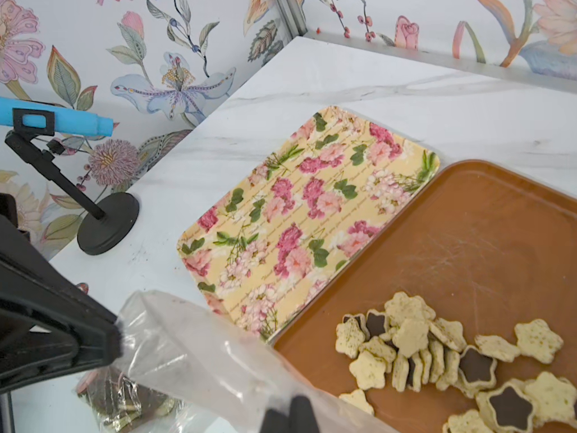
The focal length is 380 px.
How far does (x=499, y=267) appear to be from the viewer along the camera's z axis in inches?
13.36

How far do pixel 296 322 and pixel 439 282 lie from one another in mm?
142

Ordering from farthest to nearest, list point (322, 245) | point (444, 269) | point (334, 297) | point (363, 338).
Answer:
point (322, 245) > point (334, 297) > point (444, 269) > point (363, 338)

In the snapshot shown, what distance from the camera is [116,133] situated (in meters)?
0.68

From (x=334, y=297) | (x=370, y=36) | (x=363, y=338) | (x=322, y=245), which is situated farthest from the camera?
(x=370, y=36)

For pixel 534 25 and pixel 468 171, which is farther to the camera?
pixel 534 25

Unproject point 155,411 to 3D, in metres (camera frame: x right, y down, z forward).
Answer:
(-0.133, 0.180, 0.377)

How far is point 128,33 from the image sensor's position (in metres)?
0.63

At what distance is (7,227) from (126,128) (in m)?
0.58

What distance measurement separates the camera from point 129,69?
65.1 cm

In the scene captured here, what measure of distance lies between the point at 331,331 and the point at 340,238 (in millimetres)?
101

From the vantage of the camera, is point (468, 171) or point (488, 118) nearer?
point (468, 171)

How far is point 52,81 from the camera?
59.2 cm

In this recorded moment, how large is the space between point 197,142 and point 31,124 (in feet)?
0.82

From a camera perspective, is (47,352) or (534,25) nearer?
(47,352)

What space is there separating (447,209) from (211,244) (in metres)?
0.29

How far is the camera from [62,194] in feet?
2.20

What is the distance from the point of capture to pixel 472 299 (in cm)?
33.3

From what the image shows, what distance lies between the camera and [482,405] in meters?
0.28

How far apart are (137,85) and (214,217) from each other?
0.31 metres

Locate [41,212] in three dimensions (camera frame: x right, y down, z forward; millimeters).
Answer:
(-435, -7, 663)

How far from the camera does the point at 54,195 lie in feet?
2.18

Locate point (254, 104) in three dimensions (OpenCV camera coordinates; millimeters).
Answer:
(-61, -187, 670)
